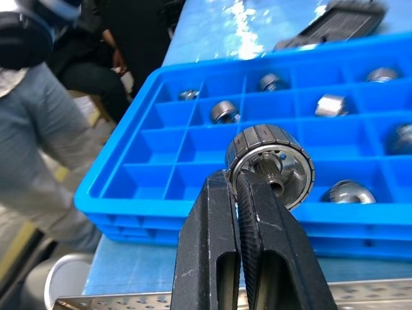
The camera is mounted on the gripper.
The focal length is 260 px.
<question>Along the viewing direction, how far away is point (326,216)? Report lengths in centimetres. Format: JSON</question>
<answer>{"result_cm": 14.1}</answer>
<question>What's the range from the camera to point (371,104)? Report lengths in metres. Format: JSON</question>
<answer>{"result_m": 0.244}</answer>
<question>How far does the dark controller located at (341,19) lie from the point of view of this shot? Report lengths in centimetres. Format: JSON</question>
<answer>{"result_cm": 39.3}</answer>
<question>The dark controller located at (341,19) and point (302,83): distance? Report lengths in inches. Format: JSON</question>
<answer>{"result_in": 7.8}</answer>
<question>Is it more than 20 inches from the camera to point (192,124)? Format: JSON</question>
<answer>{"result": false}</answer>
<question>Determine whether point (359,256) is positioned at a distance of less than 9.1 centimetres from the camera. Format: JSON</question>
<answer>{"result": false}</answer>
